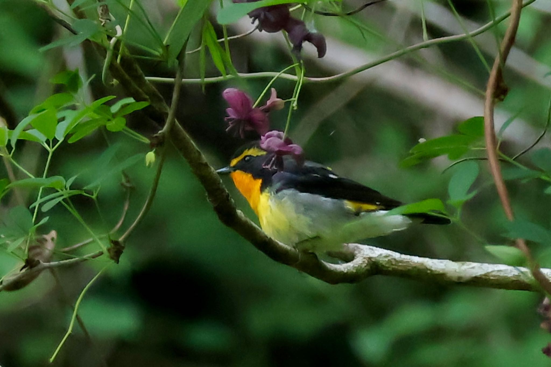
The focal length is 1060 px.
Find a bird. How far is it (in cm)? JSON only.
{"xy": [313, 202], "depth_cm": 57.5}
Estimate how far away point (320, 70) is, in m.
0.760
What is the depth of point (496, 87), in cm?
35.9
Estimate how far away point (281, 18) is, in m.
0.355
